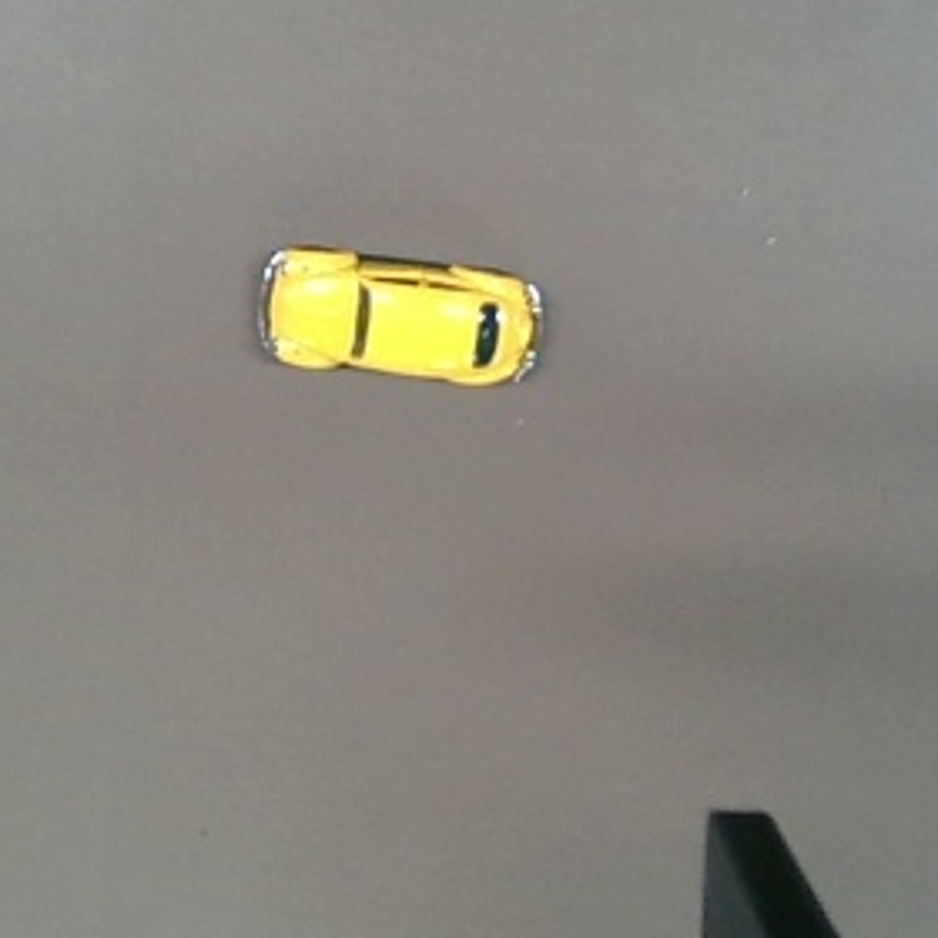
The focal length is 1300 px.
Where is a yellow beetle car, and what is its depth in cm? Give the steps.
Location: (340, 309)
Endpoints: (259, 302), (539, 331)
Size in the image = √((539 - 259)² + (331 - 302)²) = 281 px
True size ≈ 11.3 cm
Distance from the camera = focal length × true size / size in the image = 1300 × 11.3 / 281 = 52.3 cm
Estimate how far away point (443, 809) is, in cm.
58.3
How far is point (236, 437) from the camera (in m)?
0.55
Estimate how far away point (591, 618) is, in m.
0.57
